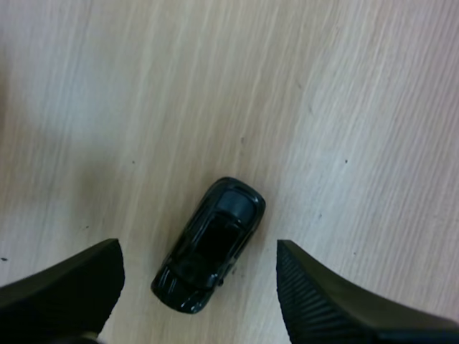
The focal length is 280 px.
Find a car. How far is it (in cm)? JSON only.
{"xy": [216, 236], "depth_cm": 12.0}
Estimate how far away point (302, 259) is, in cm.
9.4
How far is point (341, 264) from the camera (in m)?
0.144
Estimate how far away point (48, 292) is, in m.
0.071
